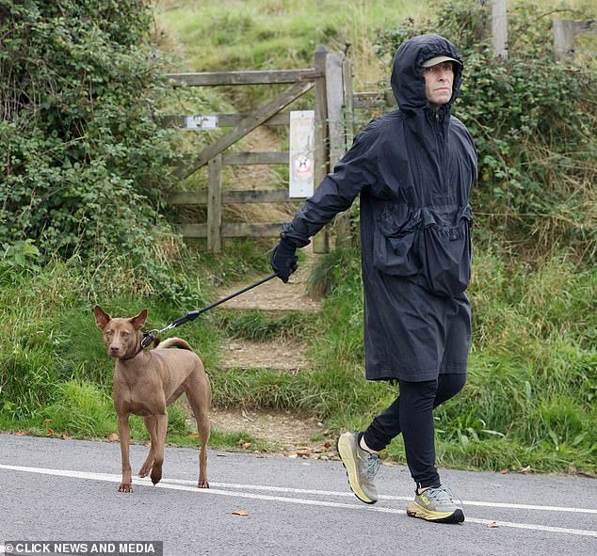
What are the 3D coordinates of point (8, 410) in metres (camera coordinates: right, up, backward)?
(-2.30, -1.06, -7.65)

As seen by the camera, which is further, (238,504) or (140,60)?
(140,60)

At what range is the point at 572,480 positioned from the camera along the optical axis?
6762mm

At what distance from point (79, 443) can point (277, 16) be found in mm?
13150

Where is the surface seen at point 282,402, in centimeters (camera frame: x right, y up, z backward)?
(-14, -108, -838)

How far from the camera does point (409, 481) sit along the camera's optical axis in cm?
643

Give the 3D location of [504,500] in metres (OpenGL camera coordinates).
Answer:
(1.25, -1.36, -5.86)

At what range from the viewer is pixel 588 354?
26.4ft

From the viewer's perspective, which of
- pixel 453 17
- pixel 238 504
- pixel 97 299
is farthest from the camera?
pixel 453 17

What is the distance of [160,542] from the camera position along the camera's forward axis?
4266 millimetres

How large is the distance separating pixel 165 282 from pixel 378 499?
14.4 feet

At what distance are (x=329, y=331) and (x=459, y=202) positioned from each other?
4348mm

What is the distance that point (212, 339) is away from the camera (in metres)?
9.20

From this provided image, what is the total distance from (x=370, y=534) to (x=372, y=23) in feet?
41.9

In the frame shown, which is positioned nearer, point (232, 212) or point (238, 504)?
point (238, 504)

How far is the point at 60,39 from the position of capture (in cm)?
996

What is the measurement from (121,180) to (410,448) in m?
5.72

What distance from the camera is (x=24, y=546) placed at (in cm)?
410

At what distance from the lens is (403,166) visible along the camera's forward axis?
15.6 feet

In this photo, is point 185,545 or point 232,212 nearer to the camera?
point 185,545

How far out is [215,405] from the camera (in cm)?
839

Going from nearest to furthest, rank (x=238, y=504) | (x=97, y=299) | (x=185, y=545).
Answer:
(x=185, y=545) → (x=238, y=504) → (x=97, y=299)

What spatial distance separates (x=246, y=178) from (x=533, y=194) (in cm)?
382
